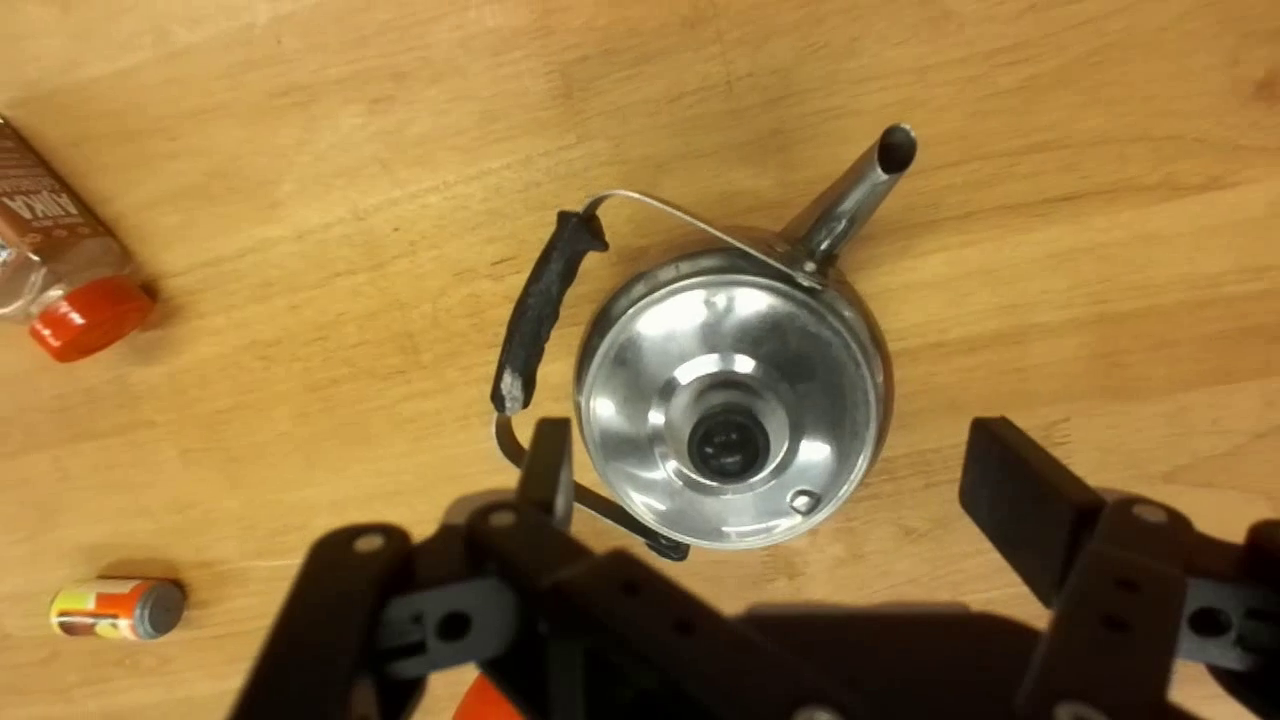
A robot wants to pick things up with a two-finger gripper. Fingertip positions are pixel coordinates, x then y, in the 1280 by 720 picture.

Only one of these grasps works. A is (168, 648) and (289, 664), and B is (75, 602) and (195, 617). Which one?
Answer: B

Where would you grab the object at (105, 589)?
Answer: [[54, 571], [210, 629]]

